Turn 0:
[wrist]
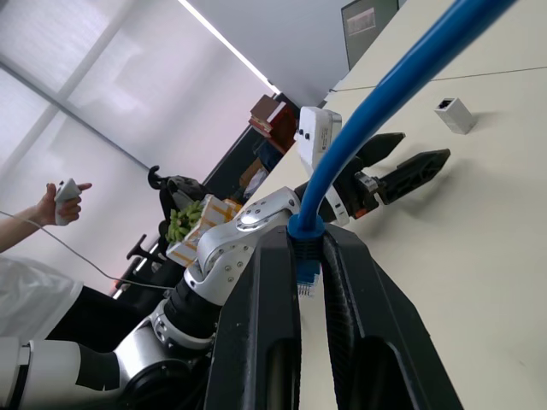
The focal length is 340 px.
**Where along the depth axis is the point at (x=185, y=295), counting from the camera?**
32.8 cm

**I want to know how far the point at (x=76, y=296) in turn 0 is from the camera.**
91.6 cm

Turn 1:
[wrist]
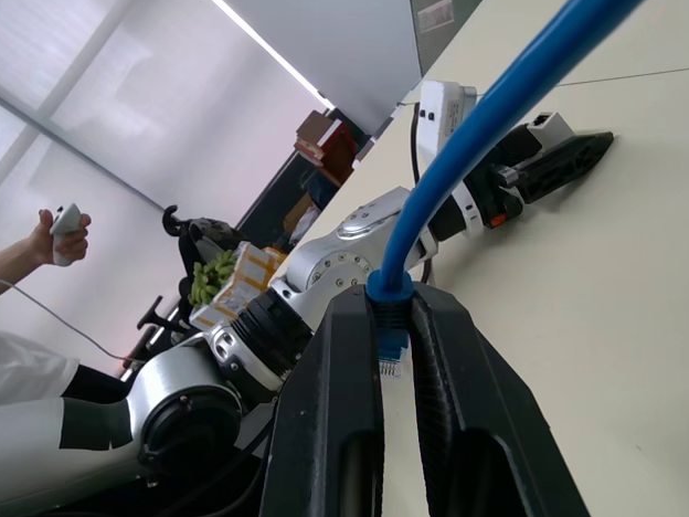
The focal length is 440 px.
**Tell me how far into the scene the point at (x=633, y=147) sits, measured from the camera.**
28.4 cm

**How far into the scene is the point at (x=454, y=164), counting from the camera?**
6.7 cm

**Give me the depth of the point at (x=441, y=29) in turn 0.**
5.3 cm

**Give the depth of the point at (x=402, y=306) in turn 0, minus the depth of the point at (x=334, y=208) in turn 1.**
-63.9 cm

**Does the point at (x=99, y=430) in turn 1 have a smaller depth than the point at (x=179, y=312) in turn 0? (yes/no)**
Yes

